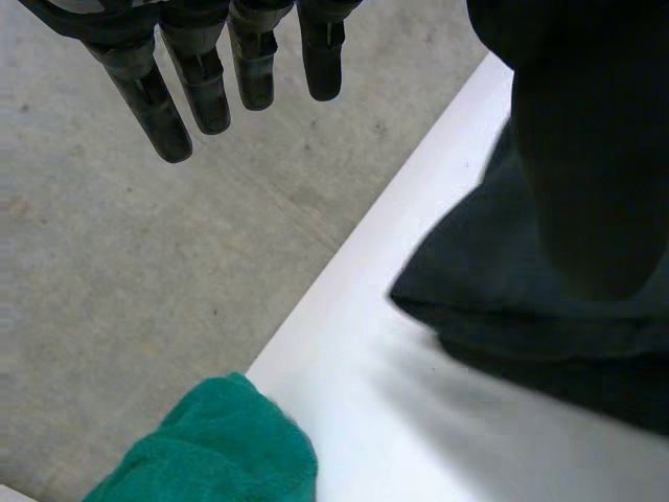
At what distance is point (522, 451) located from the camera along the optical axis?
0.196 m

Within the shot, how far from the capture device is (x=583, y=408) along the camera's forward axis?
0.611ft

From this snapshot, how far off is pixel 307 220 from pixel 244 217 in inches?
4.19

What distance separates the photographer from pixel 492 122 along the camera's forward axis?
1.669ft

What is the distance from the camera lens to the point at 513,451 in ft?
0.653

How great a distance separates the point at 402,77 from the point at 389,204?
265 millimetres

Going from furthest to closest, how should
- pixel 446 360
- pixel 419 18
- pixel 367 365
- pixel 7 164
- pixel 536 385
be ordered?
1. pixel 419 18
2. pixel 7 164
3. pixel 367 365
4. pixel 446 360
5. pixel 536 385

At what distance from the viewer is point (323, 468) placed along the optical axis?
312mm

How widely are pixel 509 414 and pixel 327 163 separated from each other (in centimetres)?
55.7

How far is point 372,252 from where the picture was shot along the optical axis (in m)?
0.551

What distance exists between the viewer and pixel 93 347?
1.999 ft

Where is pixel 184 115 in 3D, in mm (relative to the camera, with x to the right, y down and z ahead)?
(-234, -215, 631)

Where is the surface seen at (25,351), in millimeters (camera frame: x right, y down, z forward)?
(-445, 140, 584)

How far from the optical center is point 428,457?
0.238m

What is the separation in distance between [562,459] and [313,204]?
56.9cm

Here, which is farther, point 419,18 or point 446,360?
point 419,18

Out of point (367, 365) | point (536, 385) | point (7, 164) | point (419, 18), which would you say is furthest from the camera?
point (419, 18)

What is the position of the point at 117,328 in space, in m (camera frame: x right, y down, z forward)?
(-0.331, 0.113, 0.618)

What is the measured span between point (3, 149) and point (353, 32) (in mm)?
568

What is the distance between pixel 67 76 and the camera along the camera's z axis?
0.586m

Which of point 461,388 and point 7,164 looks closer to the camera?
point 461,388

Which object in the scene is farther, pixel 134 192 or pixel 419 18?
pixel 419 18

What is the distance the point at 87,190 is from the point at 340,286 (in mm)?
397
